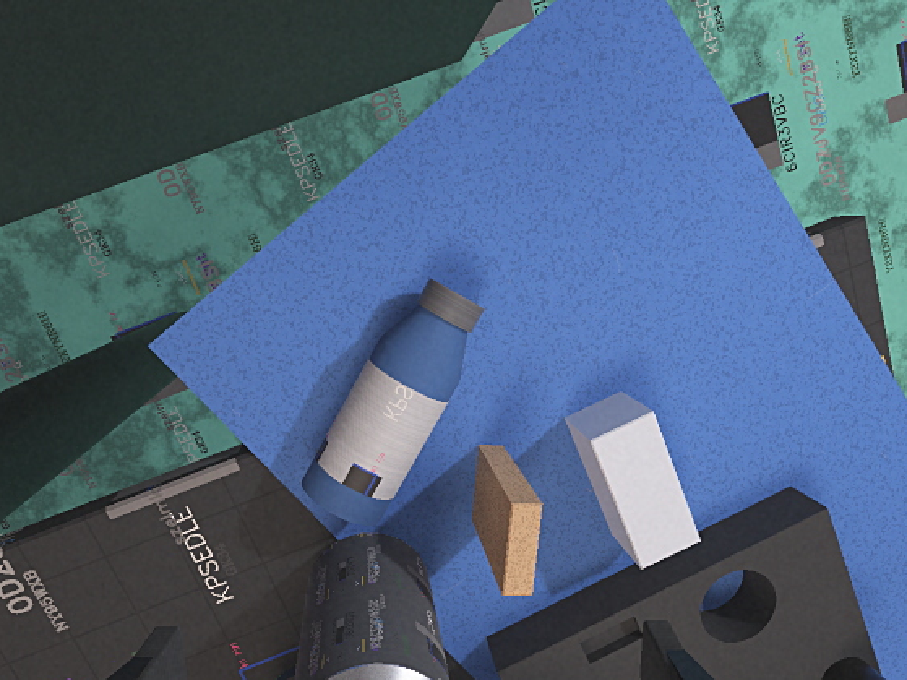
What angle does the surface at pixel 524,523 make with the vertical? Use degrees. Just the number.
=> 90
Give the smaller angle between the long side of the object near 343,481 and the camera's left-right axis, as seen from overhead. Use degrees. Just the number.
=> 60
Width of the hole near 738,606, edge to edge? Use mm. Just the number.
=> 44
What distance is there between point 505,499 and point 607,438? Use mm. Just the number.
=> 64
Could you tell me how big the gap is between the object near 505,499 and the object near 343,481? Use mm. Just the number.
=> 32
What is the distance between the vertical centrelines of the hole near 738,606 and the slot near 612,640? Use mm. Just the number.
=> 73
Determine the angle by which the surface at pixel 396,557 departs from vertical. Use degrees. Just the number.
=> 0
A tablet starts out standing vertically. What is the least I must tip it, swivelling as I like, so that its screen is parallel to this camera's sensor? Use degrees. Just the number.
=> 78
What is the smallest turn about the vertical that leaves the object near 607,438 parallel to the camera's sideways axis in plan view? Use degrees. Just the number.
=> 66
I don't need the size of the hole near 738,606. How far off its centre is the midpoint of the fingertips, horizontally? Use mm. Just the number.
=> 218
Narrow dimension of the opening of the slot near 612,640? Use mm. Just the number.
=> 15
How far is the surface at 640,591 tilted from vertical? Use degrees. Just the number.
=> 1
